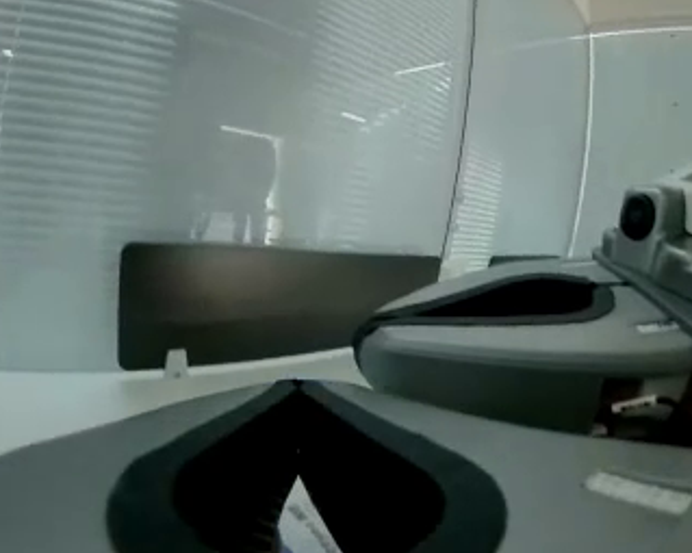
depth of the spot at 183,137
Roughly 46.9 cm.
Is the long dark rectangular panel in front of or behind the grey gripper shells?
behind
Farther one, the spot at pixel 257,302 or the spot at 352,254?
The spot at 352,254, I'd say.
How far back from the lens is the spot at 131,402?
Maybe 45.1 cm.
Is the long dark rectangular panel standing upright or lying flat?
upright
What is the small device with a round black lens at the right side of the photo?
a camera
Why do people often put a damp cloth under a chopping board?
It stops the board from slipping while they cut.
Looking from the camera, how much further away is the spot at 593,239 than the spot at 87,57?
129.5 cm more distance.
